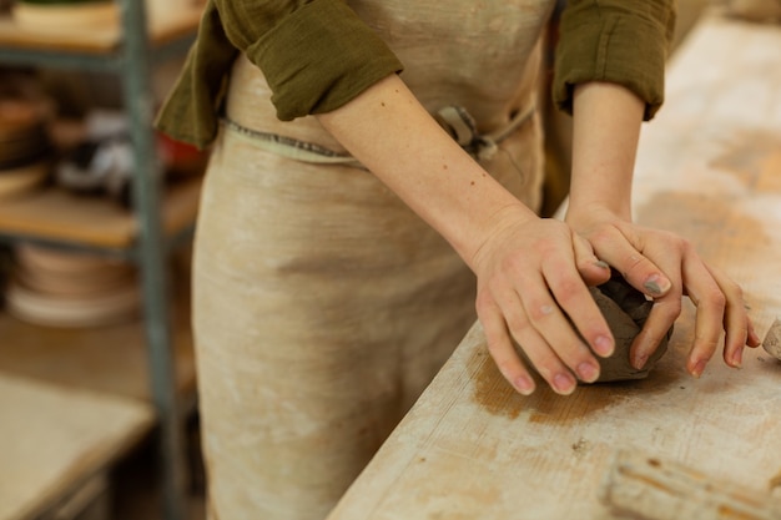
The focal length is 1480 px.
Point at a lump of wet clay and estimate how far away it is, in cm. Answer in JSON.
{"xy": [624, 328], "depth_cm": 119.0}
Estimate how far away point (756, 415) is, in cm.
116.5
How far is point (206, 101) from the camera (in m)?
1.48
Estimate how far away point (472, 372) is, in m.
1.21
